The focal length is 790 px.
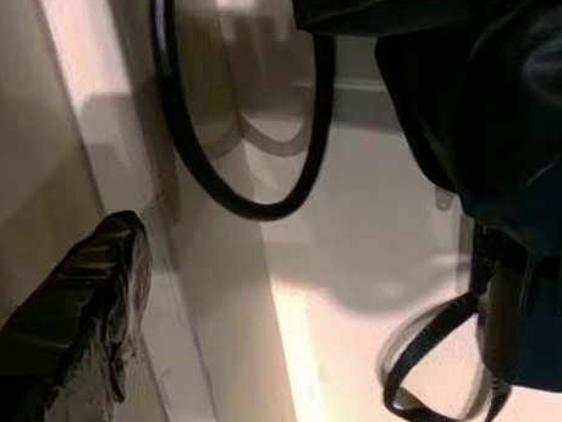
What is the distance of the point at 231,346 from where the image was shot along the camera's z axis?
0.690ft

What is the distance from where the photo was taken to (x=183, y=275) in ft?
0.594

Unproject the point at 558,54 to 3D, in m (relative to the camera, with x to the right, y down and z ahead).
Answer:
(0.050, -0.028, 0.141)

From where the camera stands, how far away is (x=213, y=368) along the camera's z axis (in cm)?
19.5

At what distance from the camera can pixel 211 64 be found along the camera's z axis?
205 mm

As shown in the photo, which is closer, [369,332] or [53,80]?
[53,80]

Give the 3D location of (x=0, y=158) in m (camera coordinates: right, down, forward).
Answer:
(-0.045, -0.008, 0.135)

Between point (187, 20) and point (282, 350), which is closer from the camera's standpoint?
point (187, 20)

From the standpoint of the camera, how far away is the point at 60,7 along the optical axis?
149 millimetres

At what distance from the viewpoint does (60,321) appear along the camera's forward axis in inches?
4.08

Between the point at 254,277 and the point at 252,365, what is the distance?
0.084 ft

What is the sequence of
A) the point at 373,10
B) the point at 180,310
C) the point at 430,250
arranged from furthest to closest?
1. the point at 430,250
2. the point at 180,310
3. the point at 373,10

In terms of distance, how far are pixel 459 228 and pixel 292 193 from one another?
0.168 ft

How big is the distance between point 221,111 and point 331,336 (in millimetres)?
84

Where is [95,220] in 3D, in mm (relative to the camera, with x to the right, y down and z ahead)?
(-37, 2, 164)

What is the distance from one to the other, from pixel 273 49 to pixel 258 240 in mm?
55

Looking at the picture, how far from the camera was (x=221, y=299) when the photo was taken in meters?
0.204

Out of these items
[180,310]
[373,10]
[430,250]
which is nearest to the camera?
[373,10]

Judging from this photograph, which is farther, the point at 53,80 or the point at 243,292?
the point at 243,292

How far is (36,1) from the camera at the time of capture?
146 millimetres

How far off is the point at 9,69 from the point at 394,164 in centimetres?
11.2

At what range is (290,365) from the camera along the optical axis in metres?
0.260
